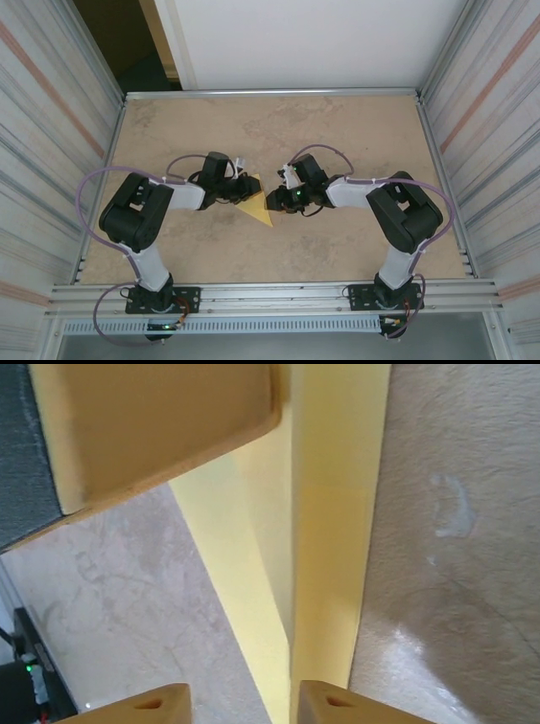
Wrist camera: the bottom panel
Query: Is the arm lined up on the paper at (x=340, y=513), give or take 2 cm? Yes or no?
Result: no
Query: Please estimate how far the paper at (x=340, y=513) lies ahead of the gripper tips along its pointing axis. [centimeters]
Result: 3.3
